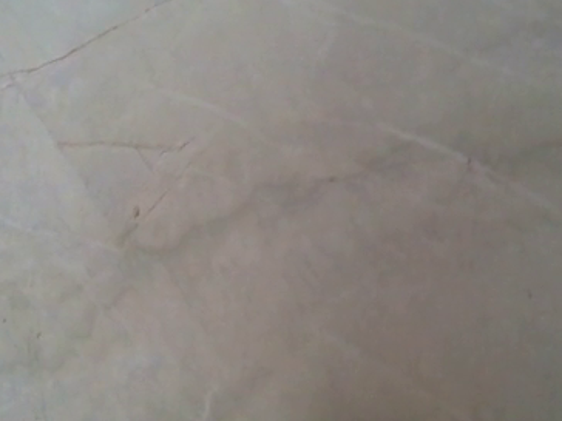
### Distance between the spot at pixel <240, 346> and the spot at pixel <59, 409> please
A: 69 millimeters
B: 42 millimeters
B: 42 millimeters

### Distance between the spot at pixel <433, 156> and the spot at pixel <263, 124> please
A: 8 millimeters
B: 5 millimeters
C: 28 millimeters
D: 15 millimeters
C: 28 millimeters

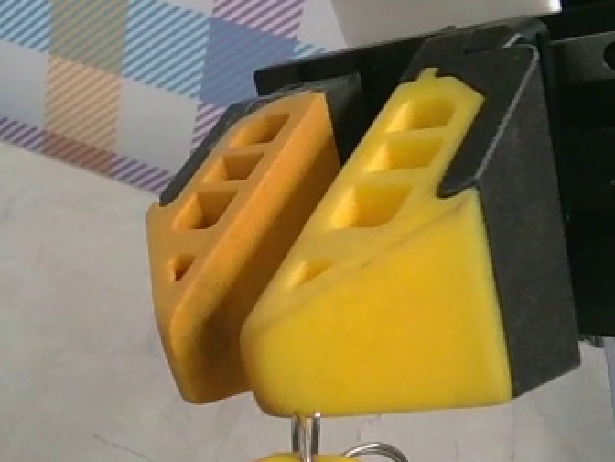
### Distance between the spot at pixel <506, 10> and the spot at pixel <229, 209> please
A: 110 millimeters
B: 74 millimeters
B: 74 millimeters

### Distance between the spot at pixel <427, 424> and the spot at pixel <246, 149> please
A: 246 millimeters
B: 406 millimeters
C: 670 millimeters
B: 406 millimeters

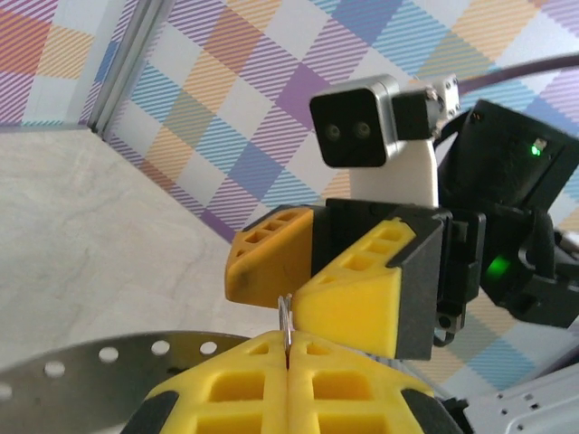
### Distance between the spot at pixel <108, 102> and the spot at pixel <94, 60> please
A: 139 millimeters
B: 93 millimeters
B: 93 millimeters

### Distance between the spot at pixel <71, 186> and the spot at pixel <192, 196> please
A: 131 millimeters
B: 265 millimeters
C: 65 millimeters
B: 265 millimeters

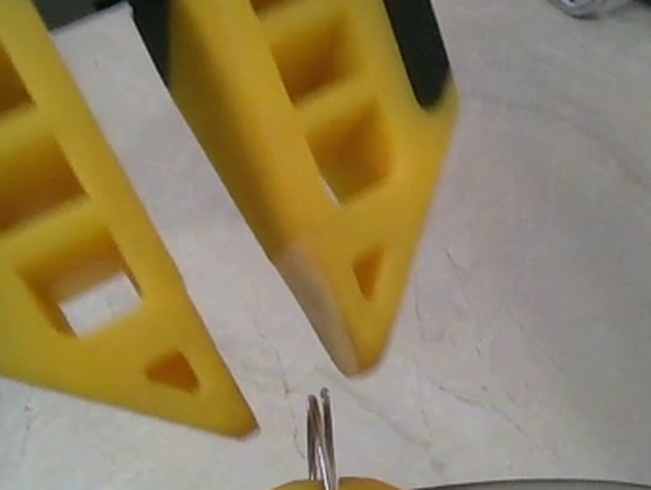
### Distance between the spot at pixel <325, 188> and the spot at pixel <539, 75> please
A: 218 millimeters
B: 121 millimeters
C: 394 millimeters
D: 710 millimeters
C: 394 millimeters

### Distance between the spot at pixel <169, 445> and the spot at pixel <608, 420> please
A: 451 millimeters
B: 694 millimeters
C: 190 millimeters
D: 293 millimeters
C: 190 millimeters

